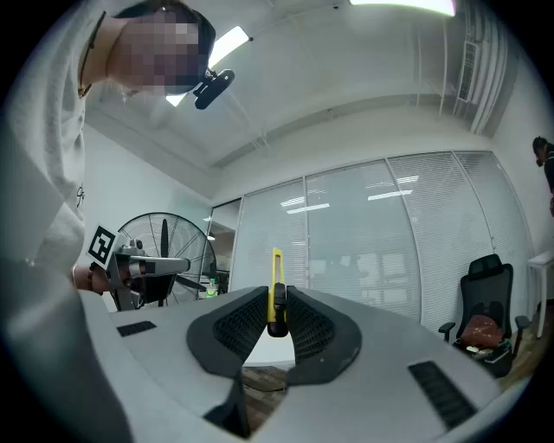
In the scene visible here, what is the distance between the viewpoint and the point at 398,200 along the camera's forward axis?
42.01 inches

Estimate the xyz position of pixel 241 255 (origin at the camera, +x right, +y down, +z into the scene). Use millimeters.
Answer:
(-540, 486, 1817)

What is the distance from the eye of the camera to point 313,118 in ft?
6.469

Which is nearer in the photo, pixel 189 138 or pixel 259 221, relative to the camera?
pixel 259 221

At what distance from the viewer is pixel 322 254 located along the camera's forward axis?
130.1cm

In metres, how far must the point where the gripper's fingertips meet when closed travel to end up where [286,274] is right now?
1.420

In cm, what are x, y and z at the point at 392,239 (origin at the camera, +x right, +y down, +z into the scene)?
(107.6, 16.1, 99.8)

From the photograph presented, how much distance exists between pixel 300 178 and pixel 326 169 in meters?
0.379

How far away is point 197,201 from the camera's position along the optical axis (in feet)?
7.834

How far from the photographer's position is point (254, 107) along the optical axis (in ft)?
5.764

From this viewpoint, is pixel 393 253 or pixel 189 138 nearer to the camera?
pixel 393 253

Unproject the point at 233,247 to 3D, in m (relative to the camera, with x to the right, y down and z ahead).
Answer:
(-0.688, 0.380, 1.914)

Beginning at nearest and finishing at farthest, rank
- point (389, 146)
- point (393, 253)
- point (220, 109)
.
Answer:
point (393, 253) < point (389, 146) < point (220, 109)

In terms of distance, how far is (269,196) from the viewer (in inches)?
77.03

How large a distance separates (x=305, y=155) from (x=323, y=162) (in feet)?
1.180

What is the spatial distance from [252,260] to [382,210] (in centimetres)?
164.7

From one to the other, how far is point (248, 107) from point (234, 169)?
4.427 ft

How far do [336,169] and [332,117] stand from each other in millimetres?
1253

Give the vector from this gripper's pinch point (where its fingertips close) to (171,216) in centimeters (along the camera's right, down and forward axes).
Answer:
(-72.2, -9.0, 64.3)

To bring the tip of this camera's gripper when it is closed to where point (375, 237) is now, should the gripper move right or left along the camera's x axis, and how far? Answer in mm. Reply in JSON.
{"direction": "right", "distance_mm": 941}

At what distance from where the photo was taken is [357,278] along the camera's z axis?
1.055m

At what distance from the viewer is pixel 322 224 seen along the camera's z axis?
1.415 meters

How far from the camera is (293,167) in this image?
1.905 m

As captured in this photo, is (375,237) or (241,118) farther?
(241,118)

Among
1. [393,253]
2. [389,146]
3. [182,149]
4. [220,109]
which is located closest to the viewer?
[393,253]

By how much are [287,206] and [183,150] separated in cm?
251.0

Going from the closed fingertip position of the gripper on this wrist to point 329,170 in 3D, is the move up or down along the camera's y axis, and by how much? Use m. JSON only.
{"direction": "up", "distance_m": 0.741}
